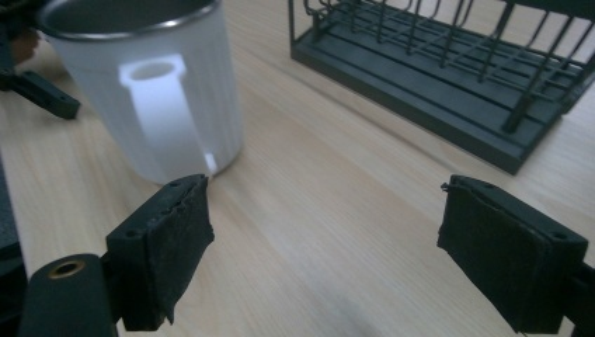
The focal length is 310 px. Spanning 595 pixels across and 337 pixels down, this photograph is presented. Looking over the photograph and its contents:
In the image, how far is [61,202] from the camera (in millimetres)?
198

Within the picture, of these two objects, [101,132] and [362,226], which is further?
[101,132]

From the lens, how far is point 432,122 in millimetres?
229

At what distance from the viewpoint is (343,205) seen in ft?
0.625

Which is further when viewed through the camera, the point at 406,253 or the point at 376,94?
the point at 376,94

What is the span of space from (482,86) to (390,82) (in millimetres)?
68

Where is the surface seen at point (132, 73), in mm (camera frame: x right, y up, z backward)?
(-70, 40, -130)

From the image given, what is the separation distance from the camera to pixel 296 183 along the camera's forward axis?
20.3 cm

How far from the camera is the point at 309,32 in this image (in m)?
0.316

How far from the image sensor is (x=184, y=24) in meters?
0.134

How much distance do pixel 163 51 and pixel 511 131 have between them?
216mm

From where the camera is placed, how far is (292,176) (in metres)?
0.208

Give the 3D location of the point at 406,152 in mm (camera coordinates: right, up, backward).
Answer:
(79, 11, -220)

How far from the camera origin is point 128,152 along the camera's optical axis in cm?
18.0

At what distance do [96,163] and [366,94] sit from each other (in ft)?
0.727

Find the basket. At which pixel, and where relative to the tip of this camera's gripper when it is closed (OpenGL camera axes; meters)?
(449, 69), offset (0.116, 0.087, -0.136)

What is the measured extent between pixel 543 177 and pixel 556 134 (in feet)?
0.176

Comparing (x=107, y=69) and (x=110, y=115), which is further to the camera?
(x=110, y=115)
